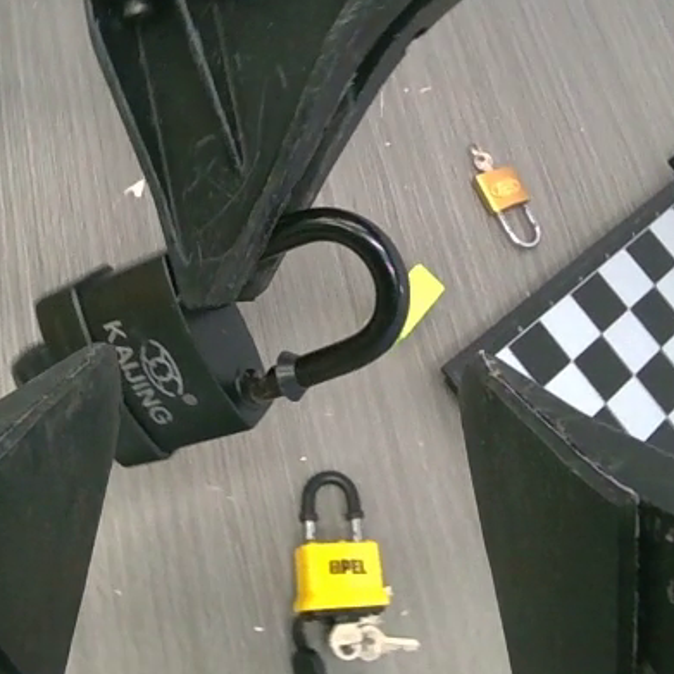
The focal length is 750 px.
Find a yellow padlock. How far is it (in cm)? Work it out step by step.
Location: (343, 590)
Edges: (341, 619), (346, 476)
Apparent size = √((346 − 341)² + (619 − 476)²) = 143 px
True size ≈ 7.8 cm
Distance = focal length × true size ÷ apparent size = 750 × 7.8 ÷ 143 = 40.9 cm
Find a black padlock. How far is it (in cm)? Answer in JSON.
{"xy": [200, 390], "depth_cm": 19.4}
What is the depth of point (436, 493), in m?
0.459
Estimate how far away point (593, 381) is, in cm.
50.2
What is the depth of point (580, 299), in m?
0.527
